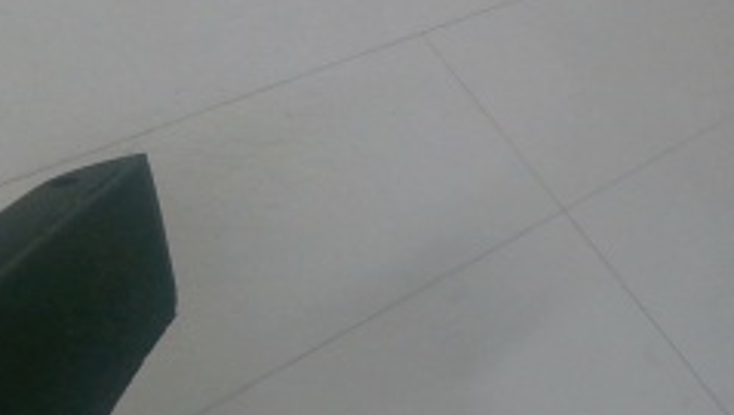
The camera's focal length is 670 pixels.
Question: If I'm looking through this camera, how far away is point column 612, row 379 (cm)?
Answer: I'd say 19.9 centimeters.

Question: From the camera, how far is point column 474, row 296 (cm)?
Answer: About 21.1 centimeters.

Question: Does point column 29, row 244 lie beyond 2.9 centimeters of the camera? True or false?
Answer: True.

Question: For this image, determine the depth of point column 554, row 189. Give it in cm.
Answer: The depth is 23.4 centimeters.

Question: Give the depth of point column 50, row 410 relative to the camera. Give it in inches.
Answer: It's about 2.7 inches away.

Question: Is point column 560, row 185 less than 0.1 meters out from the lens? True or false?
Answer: False.

